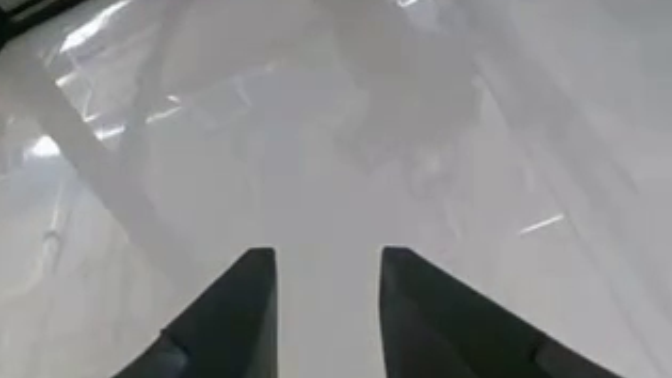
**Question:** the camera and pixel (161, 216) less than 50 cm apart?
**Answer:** yes

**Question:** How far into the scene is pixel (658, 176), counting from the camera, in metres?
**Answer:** 0.250 m

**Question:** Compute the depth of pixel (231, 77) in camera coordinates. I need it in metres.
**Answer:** 0.427 m

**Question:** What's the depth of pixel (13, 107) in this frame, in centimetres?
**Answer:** 56.0 cm

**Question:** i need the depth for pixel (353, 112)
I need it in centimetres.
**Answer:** 34.8 cm

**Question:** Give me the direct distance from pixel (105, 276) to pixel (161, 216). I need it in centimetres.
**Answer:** 4.1 cm

